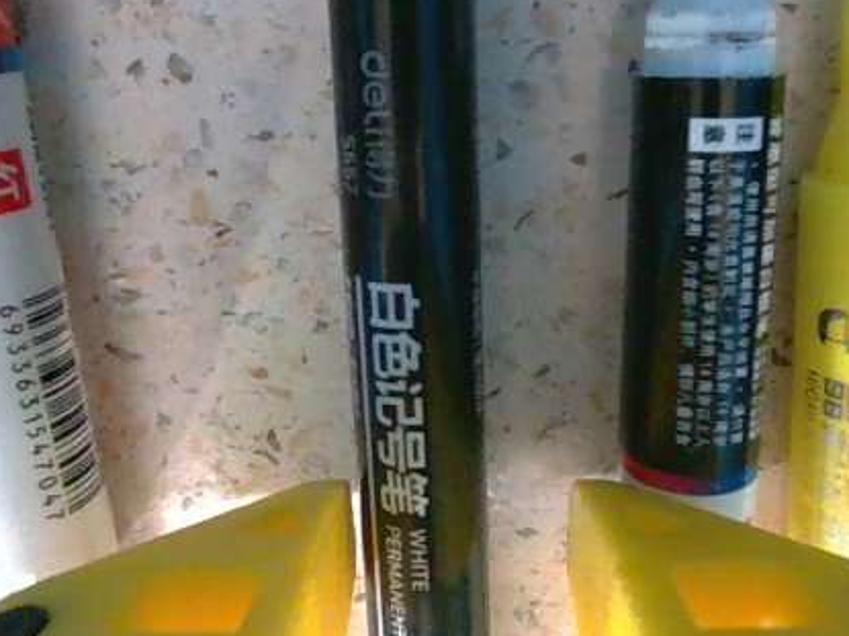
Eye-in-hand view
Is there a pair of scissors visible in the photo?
No, there is no pair of scissors visible.
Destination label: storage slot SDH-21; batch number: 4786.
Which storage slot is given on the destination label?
Storage slot SDH-21.
So if I just push forward from here, do I pass within 2 centimeters of the point near (408, 236)? Return a boolean.
false
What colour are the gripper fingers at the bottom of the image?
The gripper fingers are yellow.
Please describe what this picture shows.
The picture shows several markers and similar cylindrical items lying on a speckled surface, with two gripper fingers at the lower edge.
